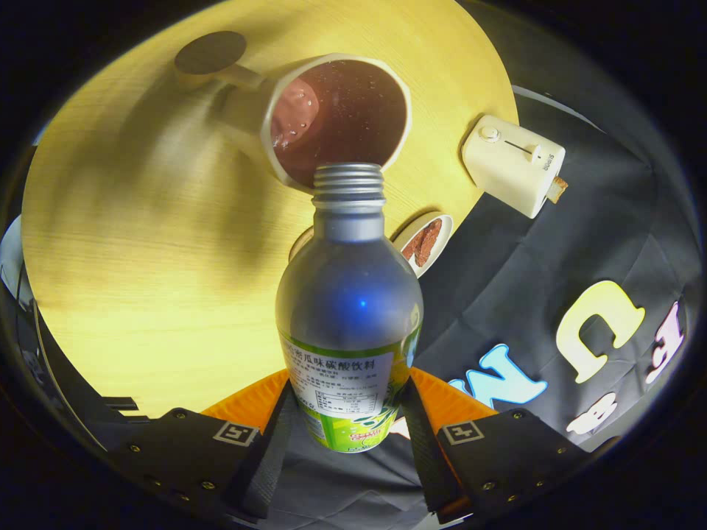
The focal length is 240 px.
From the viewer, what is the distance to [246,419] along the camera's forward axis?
7.6 centimetres

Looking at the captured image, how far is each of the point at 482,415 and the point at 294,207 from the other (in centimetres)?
25.5

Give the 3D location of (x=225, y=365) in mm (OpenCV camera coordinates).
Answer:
(-207, 185, 320)

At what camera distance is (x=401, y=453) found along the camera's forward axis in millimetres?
674

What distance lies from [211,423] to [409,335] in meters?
0.09

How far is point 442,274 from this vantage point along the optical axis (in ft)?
2.27

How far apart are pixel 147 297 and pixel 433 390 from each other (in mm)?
271

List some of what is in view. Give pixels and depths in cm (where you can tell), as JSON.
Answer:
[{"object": "dark coaster", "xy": [210, 51]}, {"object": "aluminium drink bottle", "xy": [349, 294], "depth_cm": 7.9}, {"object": "cup", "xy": [332, 118], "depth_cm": 15.3}]

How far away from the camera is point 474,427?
6.3 cm

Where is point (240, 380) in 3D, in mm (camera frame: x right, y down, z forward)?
(-219, 255, 379)

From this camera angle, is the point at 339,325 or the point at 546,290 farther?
the point at 546,290

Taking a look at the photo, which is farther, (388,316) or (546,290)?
(546,290)

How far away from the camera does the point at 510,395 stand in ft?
1.71

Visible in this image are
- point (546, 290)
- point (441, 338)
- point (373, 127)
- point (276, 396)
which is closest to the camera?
point (276, 396)

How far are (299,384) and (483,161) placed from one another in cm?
44.6

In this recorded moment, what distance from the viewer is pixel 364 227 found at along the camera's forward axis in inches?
3.39

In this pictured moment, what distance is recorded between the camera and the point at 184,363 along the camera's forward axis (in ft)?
0.85

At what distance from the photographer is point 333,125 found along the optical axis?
0.15 m
